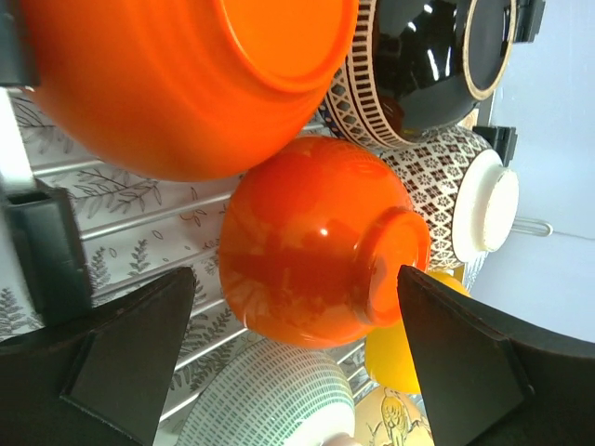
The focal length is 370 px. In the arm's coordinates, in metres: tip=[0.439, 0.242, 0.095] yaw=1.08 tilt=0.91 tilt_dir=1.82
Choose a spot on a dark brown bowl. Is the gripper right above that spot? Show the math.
Dark brown bowl: at (428, 65)
Spot straight below the gripper: (294, 274)
Gap right in the picture ≈ 0.057 m
Gap up in the picture ≈ 0.082 m
Picture right, in the arm's axes = (cos(yaw), sin(yaw)) = (cos(1.08), sin(1.08)) = (0.471, 0.882)
Picture up, in the arm's axes = (-sin(yaw), cos(yaw)) = (-0.882, 0.471)
Move = gap right · picture right + gap up · picture up = 0.057 · (0.471, 0.882) + 0.082 · (-0.882, 0.471) = (-0.045, 0.089) m
Target = tip + move = (0.439, 0.242) + (-0.045, 0.089) = (0.394, 0.331) m
Distance to move = √((-0.045)² + 0.089²) = 0.100 m
Lined up (within 0.02 m)? 0.100 ≥ 0.02, so no
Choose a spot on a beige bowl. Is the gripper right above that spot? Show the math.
Beige bowl: at (395, 418)
Spot straight below the gripper: (294, 274)
Gap right in the picture ≈ 0.116 m
Gap up in the picture ≈ -0.165 m
Picture right, in the arm's axes = (cos(yaw), sin(yaw)) = (cos(1.08), sin(1.08)) = (0.471, 0.882)
Picture up, in the arm's axes = (-sin(yaw), cos(yaw)) = (-0.882, 0.471)
Move = gap right · picture right + gap up · picture up = 0.116 · (0.471, 0.882) + (-0.165) · (-0.882, 0.471) = (0.200, 0.025) m
Target = tip + move = (0.439, 0.242) + (0.200, 0.025) = (0.639, 0.267) m
Distance to move = √(0.200² + 0.025²) = 0.202 m
Lined up (within 0.02 m)? 0.202 ≥ 0.02, so no
